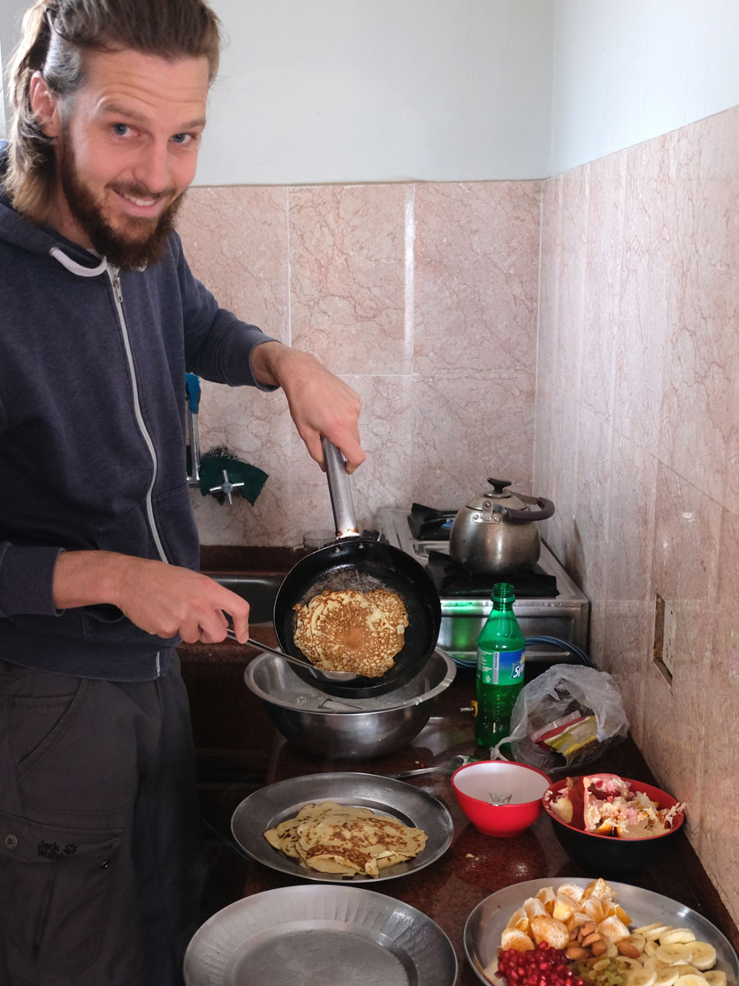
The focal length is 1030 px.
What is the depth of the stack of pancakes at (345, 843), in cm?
131.7
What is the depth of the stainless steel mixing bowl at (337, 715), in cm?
152.6
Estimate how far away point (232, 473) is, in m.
2.461
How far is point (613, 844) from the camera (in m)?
1.202
